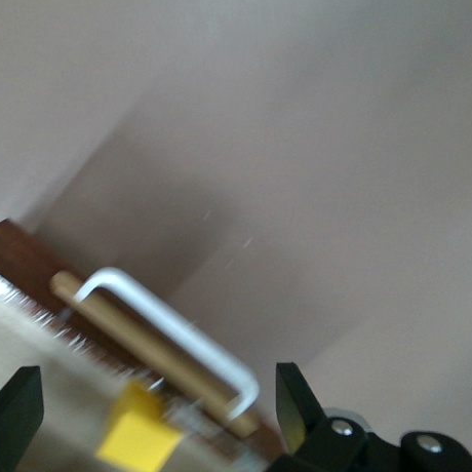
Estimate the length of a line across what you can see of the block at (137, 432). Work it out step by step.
Physical span ≈ 5.4 cm
Edges: (111, 415), (171, 454)
Apparent span = √((171 - 111)² + (454 - 415)²) = 72 px
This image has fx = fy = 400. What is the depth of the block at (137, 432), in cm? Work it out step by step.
Distance from the camera = focal length × physical span / apparent span = 400 × 5.4 / 72 = 30.0 cm
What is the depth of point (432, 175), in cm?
41.0
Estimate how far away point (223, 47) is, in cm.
37.7
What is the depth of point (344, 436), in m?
0.10
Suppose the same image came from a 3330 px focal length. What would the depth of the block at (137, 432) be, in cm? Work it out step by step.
Distance from the camera = focal length × physical span / apparent span = 3330 × 5.4 / 72 = 249.8 cm
